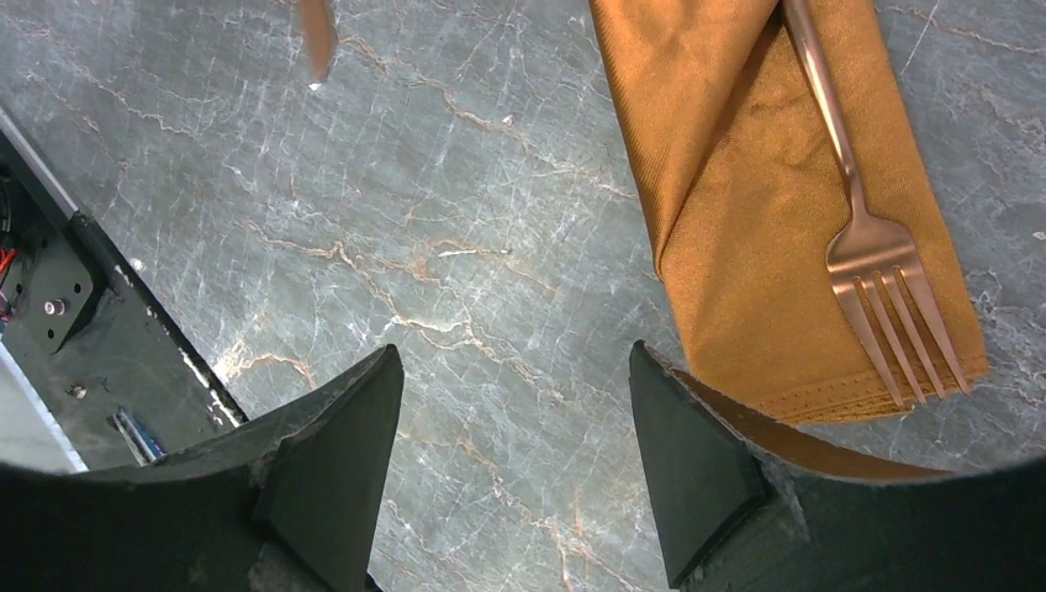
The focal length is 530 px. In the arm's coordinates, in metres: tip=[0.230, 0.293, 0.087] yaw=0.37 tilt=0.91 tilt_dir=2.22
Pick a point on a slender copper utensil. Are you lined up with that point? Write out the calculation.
Slender copper utensil: pixel (873, 262)
Where the gripper would land if it went straight down: (580, 332)
Error right in the picture ~ 0.102 m
Error up in the picture ~ 0.028 m
Picture right, in the arm's axes = (cos(yaw), sin(yaw)) = (cos(0.37), sin(0.37)) = (0.932, 0.362)
Picture up, in the arm's axes = (-sin(yaw), cos(yaw)) = (-0.362, 0.932)
Move = error right * picture right + error up * picture up = 0.102 * (0.932, 0.362) + 0.028 * (-0.362, 0.932) = (0.085, 0.063) m
New position = tip + move = (0.230, 0.293) + (0.085, 0.063) = (0.315, 0.356) m
Distance to move = sqrt(0.085**2 + 0.063**2) = 0.106 m
Lined up (within 0.02 m)? 0.106 >= 0.02, so no
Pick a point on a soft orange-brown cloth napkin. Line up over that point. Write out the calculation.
Soft orange-brown cloth napkin: pixel (735, 172)
Where the gripper would land if it went straight down: (580, 332)
Error right in the picture ~ 0.060 m
Error up in the picture ~ 0.059 m
Picture right, in the arm's axes = (cos(yaw), sin(yaw)) = (cos(0.37), sin(0.37)) = (0.932, 0.362)
Picture up, in the arm's axes = (-sin(yaw), cos(yaw)) = (-0.362, 0.932)
Move = error right * picture right + error up * picture up = 0.060 * (0.932, 0.362) + 0.059 * (-0.362, 0.932) = (0.035, 0.077) m
New position = tip + move = (0.230, 0.293) + (0.035, 0.077) = (0.265, 0.370) m
Distance to move = sqrt(0.035**2 + 0.077**2) = 0.085 m
Lined up to begin with (within 0.02 m)? 0.085 >= 0.02, so no
